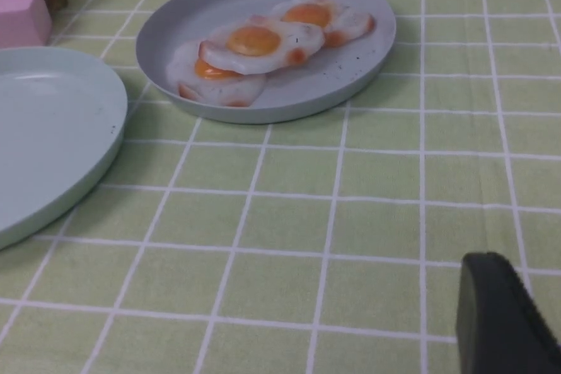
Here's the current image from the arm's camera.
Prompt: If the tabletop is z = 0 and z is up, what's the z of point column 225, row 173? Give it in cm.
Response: 0.0 cm

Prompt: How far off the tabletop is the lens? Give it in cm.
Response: 23.4 cm

